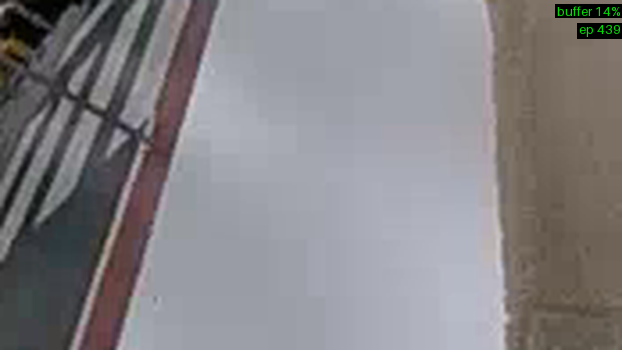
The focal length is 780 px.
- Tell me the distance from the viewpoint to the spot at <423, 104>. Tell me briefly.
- Roughly 0.40m.
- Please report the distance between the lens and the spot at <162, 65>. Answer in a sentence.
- Its depth is about 4.75m.
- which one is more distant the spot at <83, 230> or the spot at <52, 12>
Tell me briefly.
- Farther: the spot at <52, 12>
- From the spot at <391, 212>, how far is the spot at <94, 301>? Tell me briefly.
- Roughly 3.26m.
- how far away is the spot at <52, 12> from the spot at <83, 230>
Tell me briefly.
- Somewhere around 5.60m.
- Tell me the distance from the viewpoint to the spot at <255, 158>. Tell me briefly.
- Maybe 0.55m.
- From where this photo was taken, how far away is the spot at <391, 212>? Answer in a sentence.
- The spot at <391, 212> sits about 0.38m away.
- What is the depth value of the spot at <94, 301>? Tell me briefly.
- 3.45m, roughly.
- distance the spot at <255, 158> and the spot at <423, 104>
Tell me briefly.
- roughly 0.18m
